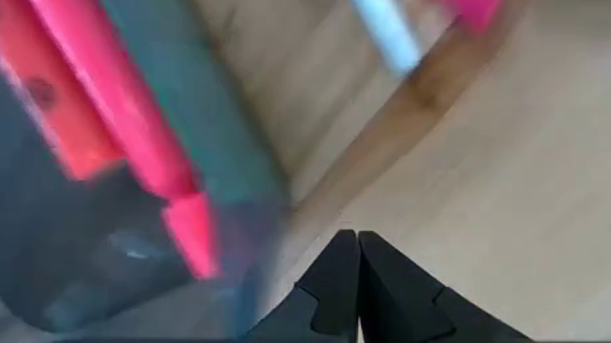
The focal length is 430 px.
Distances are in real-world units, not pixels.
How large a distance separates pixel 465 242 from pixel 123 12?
0.123m

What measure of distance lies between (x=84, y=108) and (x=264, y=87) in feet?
0.179

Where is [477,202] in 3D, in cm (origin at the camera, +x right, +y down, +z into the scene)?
(5.2, 0.9, 12.9)

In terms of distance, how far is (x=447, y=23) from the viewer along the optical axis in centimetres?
11.8

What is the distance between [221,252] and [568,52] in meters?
0.120

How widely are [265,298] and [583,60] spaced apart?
122 mm

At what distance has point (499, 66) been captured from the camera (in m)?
0.119

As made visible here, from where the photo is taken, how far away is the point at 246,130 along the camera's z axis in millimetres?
134

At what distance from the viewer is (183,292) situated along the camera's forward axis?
0.504 ft

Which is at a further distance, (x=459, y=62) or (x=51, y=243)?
(x=51, y=243)

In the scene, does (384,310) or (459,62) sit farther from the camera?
(459,62)

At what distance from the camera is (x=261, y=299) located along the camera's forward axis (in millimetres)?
150

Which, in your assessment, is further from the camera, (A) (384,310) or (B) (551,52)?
(B) (551,52)

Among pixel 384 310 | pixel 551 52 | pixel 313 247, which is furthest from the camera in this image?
pixel 313 247

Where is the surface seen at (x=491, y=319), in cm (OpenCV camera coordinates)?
(2.8, 2.2, 6.3)

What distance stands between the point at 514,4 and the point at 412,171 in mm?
53

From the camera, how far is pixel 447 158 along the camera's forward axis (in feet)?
0.417

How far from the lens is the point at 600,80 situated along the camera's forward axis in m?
0.115

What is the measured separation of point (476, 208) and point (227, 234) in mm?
79

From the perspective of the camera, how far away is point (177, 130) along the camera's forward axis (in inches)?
5.24

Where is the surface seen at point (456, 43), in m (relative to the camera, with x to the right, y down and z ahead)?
(0.042, -0.036, 0.119)

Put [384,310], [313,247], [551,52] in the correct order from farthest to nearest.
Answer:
[313,247] → [551,52] → [384,310]

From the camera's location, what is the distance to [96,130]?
134mm
